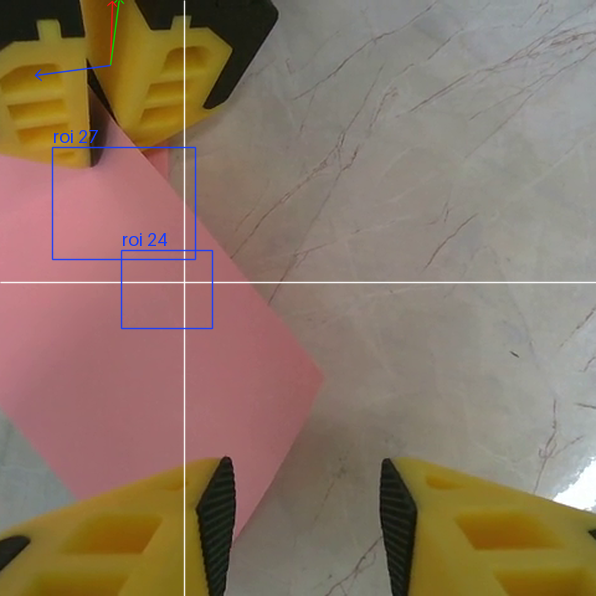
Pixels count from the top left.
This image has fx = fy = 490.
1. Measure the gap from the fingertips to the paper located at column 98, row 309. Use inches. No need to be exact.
3 inches
